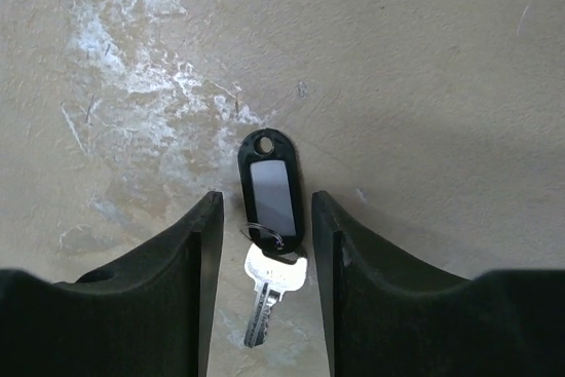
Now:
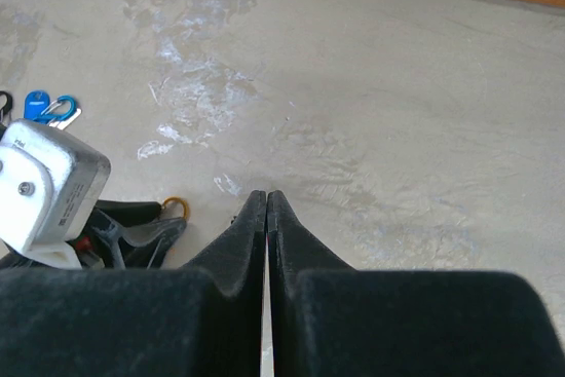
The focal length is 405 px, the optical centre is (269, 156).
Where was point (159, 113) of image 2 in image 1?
[90, 173]
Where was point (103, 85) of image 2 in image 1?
out of view
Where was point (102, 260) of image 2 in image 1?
out of view
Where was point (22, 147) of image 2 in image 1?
moved
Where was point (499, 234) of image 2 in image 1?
out of view
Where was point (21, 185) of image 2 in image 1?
moved
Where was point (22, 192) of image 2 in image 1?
moved
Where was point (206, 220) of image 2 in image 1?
hidden
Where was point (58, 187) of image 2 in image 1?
moved
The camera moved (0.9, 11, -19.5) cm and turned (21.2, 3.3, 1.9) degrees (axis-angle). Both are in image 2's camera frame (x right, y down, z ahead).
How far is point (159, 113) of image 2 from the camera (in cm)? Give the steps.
Same point in image 1: (90, 173)
Lens distortion: small
Without the rotation = (90, 173) rotated by (-21.2, -3.3, -1.9) degrees = (46, 343)
Disparity in y = 343 - 113 = 230 px
Pixels from centre = 343 - 156 = 187 px
Depth = (focal length * move down - pixels from centre * move ahead) / disparity = (405 * 11 - 187 * (-19.5)) / 230 = (4455 - (-3646.5)) / 230 = 8101.5 / 230 = 35.2 cm
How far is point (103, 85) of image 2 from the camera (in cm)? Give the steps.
Same point in image 1: out of view, so can't triangulate
Estimated depth: about 36.5 cm
